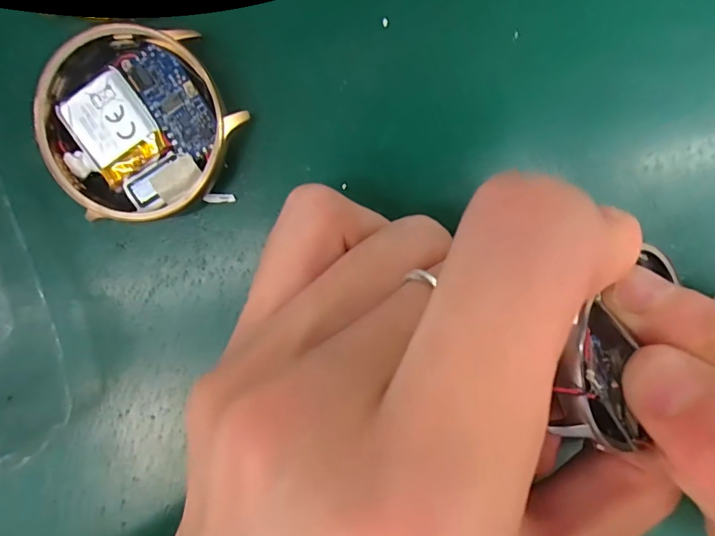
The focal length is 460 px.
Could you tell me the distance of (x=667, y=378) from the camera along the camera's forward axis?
0.079 m

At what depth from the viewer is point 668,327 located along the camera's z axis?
87 millimetres

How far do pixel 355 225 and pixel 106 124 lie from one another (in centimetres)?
6.6

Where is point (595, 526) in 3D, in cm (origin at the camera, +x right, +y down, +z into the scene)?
(4.7, 5.1, 9.1)

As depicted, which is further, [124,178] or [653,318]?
[124,178]

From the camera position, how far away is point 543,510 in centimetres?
9.1

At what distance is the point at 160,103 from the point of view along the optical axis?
0.359ft

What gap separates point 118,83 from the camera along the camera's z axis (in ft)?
0.356

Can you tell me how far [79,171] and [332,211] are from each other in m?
0.067

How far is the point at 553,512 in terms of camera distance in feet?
0.298

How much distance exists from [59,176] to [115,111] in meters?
0.020

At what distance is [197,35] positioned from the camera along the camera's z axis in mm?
109

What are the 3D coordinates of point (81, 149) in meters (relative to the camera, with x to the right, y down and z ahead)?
(-0.067, -0.029, 0.112)

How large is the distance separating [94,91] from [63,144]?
0.050 ft

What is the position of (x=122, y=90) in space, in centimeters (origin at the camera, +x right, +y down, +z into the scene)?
(-5.6, -4.2, 10.9)

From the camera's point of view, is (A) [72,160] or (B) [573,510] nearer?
(B) [573,510]

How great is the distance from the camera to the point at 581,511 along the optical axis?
0.302ft

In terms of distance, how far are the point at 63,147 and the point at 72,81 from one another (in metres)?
0.016

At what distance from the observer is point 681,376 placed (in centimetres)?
7.8

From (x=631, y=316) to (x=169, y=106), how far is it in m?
0.112
